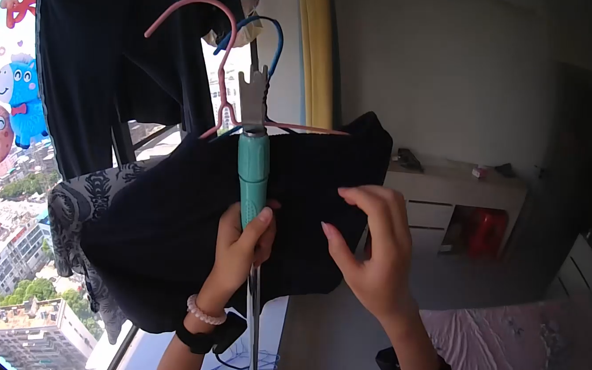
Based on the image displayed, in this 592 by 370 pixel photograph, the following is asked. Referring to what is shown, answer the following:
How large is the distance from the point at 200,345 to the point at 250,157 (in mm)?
252

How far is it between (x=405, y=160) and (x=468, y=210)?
2.865 ft

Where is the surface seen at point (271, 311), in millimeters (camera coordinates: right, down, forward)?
(-109, 610, 1210)

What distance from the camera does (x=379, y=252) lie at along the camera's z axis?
0.722ft

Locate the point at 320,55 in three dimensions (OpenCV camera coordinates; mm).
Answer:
(131, -616, 1183)

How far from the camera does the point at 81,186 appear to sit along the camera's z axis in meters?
0.20

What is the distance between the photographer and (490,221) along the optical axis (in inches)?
86.51

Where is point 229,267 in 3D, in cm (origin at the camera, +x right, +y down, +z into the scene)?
(-7.1, 8.9, 27.9)

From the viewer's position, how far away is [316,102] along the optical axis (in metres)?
1.27

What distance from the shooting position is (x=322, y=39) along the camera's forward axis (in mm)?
1165

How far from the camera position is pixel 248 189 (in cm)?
26.6

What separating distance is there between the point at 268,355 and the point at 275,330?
0.471 ft

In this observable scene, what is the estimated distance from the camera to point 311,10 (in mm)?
1116

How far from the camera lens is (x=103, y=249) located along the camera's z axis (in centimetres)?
25.6

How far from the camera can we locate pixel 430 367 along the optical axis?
0.788 ft

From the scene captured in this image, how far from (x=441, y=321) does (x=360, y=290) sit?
1.25m
